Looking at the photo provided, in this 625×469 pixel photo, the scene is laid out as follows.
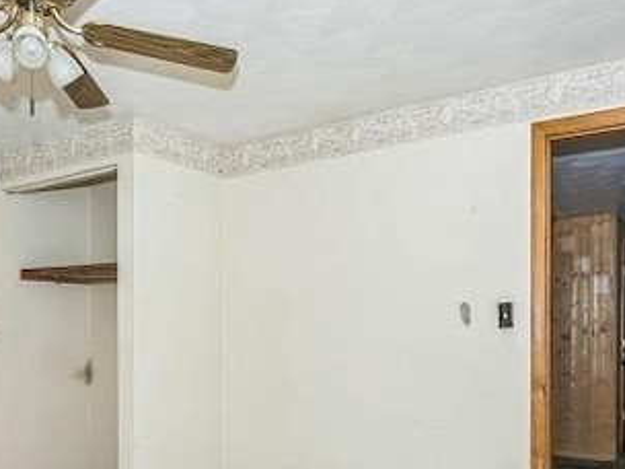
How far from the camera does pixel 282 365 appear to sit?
3.57 m

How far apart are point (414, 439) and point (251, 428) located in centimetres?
104

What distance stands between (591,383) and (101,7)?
5.18 meters

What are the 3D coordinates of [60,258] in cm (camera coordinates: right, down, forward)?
(-174, 18, 445)

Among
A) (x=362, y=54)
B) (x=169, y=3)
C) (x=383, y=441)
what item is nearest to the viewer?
(x=169, y=3)

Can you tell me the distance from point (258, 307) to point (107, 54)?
63.8 inches

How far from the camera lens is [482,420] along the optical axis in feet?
9.42

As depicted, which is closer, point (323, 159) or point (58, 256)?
point (323, 159)

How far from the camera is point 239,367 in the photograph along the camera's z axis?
3.74 meters

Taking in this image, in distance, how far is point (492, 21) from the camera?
7.78 ft

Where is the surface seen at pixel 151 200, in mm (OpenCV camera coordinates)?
(-855, -164, 3449)

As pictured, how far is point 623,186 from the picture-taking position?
16.2 ft

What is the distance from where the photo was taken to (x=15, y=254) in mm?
4166

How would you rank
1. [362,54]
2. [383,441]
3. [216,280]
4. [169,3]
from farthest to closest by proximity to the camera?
[216,280]
[383,441]
[362,54]
[169,3]

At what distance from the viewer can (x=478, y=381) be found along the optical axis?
291 centimetres

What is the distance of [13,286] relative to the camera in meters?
4.13

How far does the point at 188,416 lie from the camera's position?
139 inches

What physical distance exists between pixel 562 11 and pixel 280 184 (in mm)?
1801

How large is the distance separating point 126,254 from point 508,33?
2.08m

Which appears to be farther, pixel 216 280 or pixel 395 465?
pixel 216 280

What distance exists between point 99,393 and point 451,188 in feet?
9.60

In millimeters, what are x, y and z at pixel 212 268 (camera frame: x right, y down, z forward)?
(-593, 215, 3818)

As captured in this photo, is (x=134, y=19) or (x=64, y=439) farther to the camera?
(x=64, y=439)
